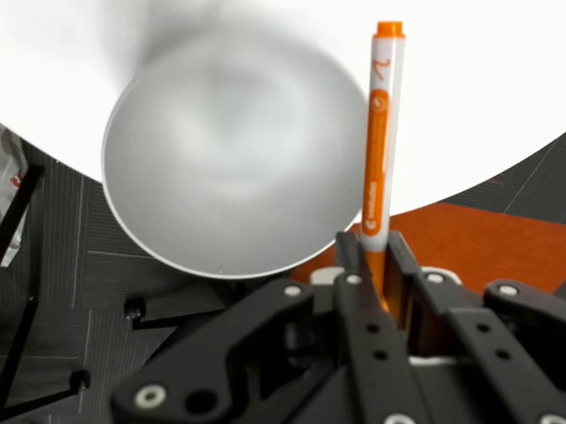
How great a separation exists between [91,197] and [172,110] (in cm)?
108.1

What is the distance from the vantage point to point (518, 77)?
33.8 cm

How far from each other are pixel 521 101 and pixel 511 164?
6.0 centimetres

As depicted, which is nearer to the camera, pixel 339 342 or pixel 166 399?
pixel 166 399

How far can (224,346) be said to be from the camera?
0.320 ft

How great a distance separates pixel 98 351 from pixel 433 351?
5.874ft

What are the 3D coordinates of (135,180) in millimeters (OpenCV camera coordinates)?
(-94, -20, 281)

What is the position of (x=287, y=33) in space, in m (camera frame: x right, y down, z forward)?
(0.003, -0.111, 0.272)

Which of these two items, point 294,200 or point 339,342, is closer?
point 339,342

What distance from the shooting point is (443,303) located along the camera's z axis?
0.370ft

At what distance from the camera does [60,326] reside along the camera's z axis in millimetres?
1543

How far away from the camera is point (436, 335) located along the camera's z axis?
0.356 feet

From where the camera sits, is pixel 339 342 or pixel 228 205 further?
pixel 228 205

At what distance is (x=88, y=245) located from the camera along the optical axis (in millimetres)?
1361

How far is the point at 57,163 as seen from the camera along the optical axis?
1.181 metres

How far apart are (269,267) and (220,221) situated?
0.053 m

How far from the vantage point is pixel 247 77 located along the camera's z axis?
0.294 m
